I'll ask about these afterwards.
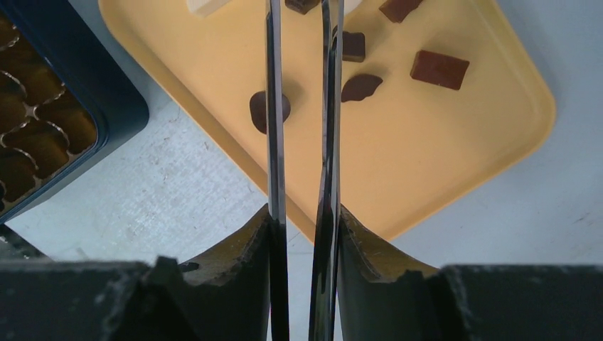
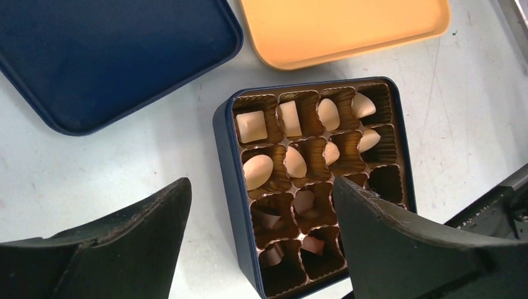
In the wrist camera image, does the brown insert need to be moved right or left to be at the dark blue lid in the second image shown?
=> Left.
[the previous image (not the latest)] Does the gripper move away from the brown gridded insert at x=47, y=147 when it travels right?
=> Yes.
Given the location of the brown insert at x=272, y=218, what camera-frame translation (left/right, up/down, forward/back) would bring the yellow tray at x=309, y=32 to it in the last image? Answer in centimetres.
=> Left by 4 cm, then down by 19 cm, then back by 6 cm.
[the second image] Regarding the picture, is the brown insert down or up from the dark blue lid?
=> Down.
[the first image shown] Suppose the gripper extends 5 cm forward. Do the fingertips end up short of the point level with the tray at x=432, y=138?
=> Yes.
